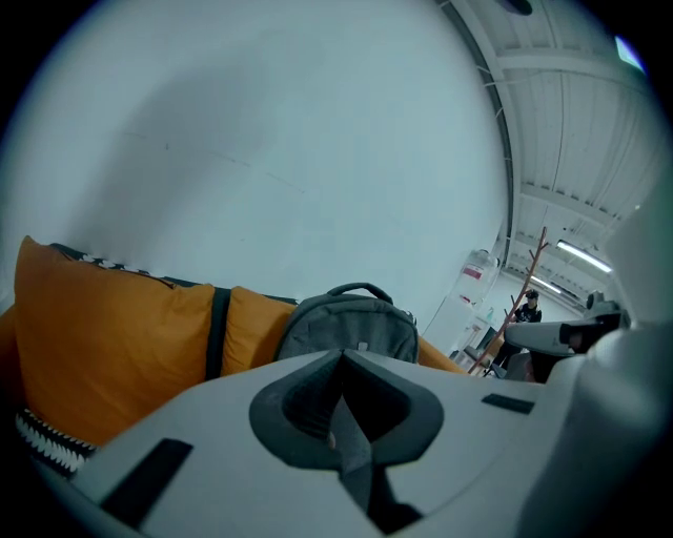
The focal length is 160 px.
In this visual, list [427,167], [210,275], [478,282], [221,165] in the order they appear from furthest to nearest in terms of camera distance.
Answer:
[478,282] → [427,167] → [210,275] → [221,165]

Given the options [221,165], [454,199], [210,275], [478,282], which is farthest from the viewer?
[478,282]

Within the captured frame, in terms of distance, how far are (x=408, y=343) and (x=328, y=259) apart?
0.33 meters

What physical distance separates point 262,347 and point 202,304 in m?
0.14

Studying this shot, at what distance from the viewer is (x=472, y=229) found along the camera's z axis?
109.1 centimetres

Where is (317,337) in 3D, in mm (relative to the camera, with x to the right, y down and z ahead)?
(-37, 119, 265)

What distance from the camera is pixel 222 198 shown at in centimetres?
29.2

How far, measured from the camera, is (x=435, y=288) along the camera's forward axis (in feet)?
3.45

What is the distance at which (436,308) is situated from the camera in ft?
4.09

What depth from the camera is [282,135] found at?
29.7 cm

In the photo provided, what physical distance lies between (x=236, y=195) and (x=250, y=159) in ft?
0.30

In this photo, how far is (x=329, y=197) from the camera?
422 millimetres

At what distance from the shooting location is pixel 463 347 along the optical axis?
136.3 cm

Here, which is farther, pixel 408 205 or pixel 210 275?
pixel 408 205

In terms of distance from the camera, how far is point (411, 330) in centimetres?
31.8

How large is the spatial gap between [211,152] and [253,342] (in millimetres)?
411

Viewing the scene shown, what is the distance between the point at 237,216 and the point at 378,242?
1.521ft

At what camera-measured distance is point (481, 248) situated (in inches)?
57.15

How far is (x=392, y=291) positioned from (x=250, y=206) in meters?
0.69

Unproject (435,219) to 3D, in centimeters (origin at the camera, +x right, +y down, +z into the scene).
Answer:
(50.6, -26.6, 72.6)

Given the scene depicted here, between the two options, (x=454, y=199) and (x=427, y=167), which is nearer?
(x=427, y=167)

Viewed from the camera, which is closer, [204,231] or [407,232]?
[204,231]

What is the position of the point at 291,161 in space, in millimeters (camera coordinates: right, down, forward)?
(-113, -267, 335)
